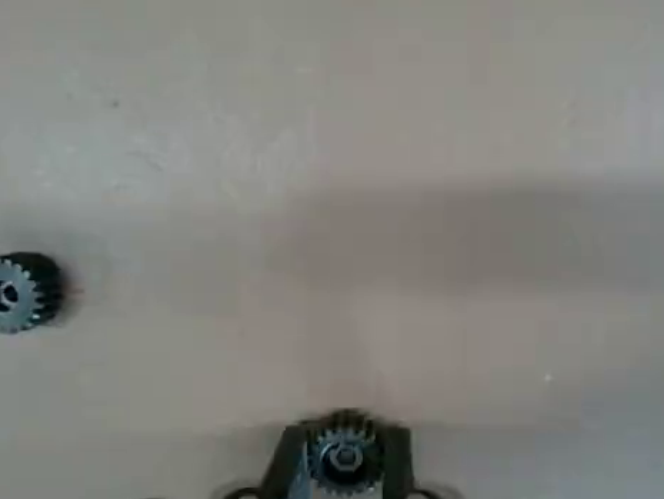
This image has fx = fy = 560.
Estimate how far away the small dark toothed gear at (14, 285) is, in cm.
15.3
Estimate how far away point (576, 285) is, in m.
0.156
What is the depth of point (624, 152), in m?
0.150
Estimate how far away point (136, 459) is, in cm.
16.6
